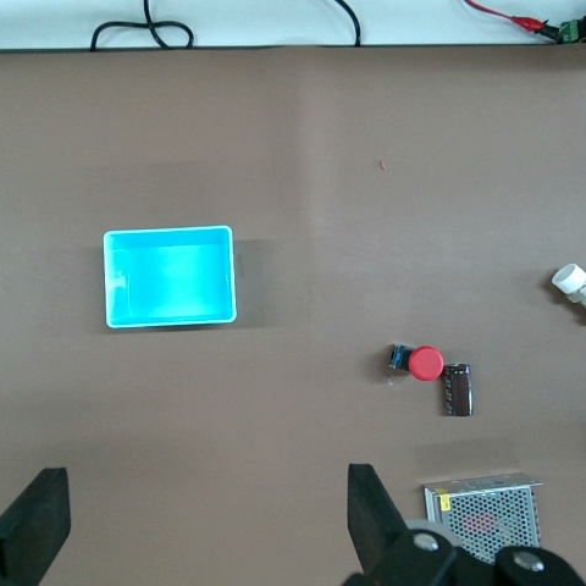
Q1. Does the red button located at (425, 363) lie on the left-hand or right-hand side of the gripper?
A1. right

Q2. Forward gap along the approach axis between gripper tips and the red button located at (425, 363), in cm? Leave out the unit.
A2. 34.8

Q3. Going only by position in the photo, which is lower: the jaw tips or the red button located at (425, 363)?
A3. the jaw tips

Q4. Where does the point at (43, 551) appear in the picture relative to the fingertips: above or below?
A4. below

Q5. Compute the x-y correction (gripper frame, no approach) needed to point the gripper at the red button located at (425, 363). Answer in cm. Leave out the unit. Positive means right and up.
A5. 21.1, -3.9

